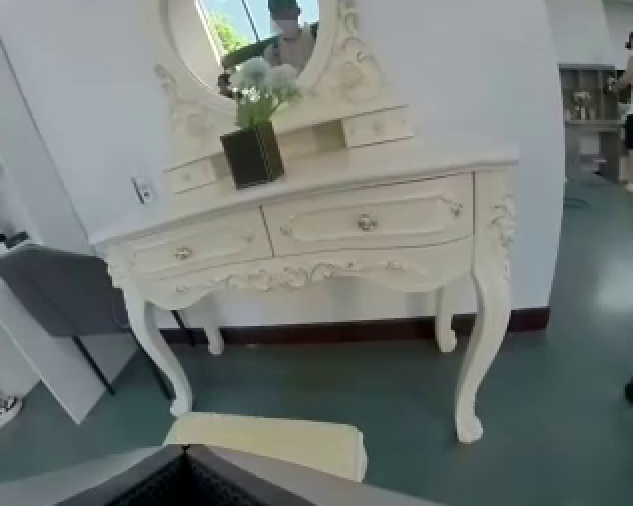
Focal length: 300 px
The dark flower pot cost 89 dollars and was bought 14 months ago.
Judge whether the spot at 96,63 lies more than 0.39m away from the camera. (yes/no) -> yes
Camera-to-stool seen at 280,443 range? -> Maybe 0.451m.
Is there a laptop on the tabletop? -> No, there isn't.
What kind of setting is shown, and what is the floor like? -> It is an indoor room with pale walls and a smooth dark green floor.
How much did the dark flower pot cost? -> 89 dollars
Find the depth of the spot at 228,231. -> 0.638m or so.
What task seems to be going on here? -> A camera or gripper is being moved toward a dressing table, perhaps to handle something on it or open a drawer.
